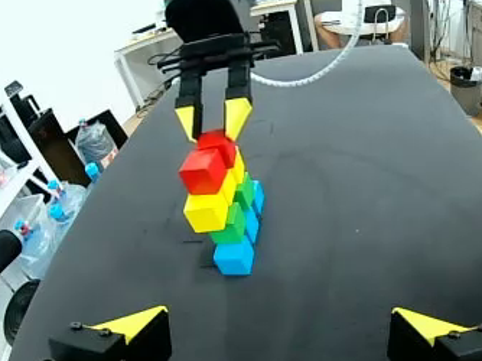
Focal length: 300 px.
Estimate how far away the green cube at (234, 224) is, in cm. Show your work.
Actual size ≈ 3.8 cm
Edges: (221, 243), (243, 213)
Size in the image = √((243 − 221)² + (243 − 213)²) = 37 px
Depth = focal length × actual size ÷ size in the image = 300 × 3.8 ÷ 37 = 30.8 cm
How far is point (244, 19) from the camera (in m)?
0.28
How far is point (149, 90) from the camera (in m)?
3.02
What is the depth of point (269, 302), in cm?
28.0
